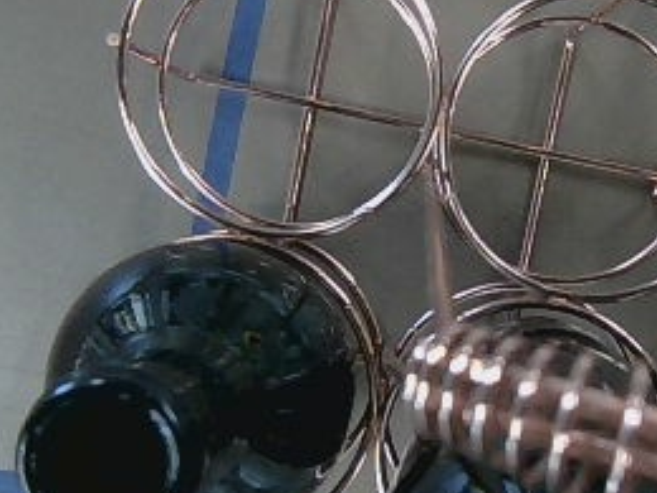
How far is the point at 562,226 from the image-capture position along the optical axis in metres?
0.436

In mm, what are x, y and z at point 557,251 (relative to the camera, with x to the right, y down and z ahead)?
(86, 2, 437)

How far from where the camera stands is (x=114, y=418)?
0.186 metres

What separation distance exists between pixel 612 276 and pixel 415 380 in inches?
12.77

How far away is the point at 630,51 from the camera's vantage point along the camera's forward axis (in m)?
0.430

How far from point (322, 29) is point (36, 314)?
0.484 ft

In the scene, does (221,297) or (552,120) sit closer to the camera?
(221,297)

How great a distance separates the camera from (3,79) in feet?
1.465

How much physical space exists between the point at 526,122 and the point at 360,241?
0.076 metres

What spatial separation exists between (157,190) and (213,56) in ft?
0.172

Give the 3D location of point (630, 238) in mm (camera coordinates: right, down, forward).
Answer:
(114, -3, 436)

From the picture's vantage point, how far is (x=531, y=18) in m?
0.432

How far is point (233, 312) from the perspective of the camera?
10.63 inches

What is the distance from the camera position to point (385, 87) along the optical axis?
1.437 ft

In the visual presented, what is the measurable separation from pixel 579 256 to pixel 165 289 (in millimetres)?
209

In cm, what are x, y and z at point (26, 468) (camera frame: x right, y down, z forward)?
(-4.6, 3.4, 18.7)

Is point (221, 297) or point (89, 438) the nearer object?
point (89, 438)

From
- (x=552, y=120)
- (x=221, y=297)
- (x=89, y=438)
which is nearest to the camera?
(x=89, y=438)

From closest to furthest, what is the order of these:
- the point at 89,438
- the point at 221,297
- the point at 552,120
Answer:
the point at 89,438, the point at 221,297, the point at 552,120

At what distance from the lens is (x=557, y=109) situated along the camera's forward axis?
43.1 cm

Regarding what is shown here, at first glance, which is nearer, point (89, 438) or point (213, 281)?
point (89, 438)

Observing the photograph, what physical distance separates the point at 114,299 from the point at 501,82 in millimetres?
205

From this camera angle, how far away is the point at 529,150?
0.432 m
